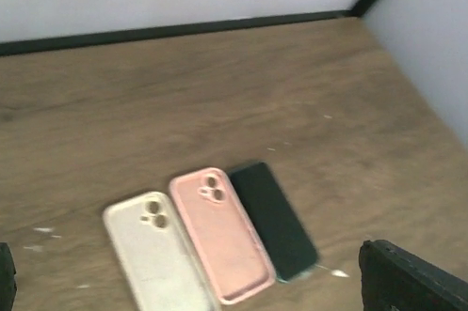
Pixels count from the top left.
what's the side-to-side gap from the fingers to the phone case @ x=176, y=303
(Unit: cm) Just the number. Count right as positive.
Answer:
-0.8
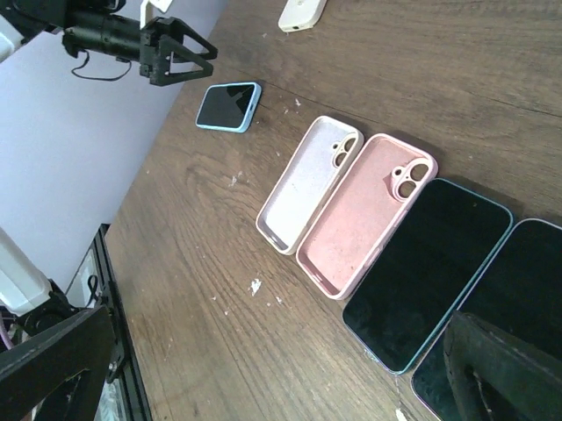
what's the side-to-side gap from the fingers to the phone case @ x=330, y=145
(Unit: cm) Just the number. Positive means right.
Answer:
+5.0
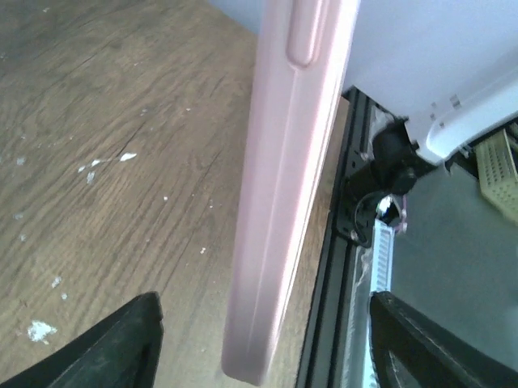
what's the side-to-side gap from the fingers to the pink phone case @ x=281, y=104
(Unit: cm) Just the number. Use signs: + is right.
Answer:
+0.3
